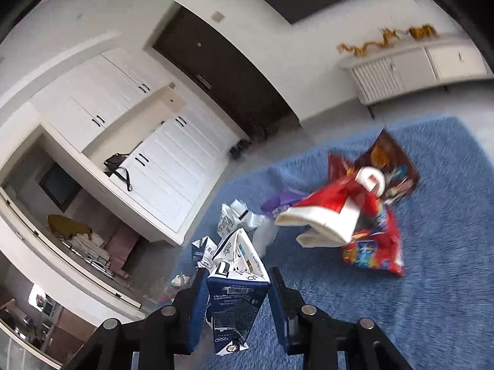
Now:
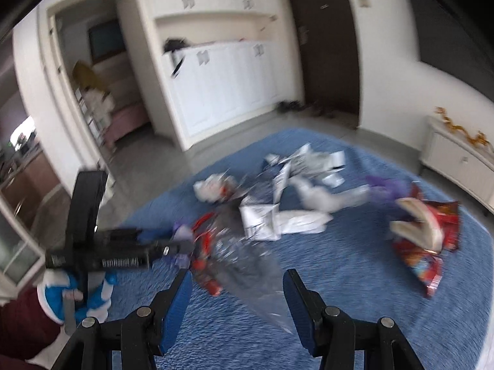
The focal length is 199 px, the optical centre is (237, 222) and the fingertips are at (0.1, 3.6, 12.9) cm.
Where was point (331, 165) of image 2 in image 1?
[238, 215]
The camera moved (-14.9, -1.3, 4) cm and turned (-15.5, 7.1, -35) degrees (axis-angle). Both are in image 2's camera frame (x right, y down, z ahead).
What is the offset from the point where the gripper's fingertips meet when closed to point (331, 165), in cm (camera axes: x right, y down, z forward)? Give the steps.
Match in image 1: (238, 215)
Lens distortion: too large to triangulate
Depth: about 24.8 cm
Right of the camera: about 13.1 cm
Down from the camera: about -8.0 cm
Offset = (right, down, depth) - fingertips = (13.1, -8.0, 24.8) - (0.1, 3.6, 12.9) = (13.0, -11.6, 11.9) cm
Would closing now pinch that exact spot? no
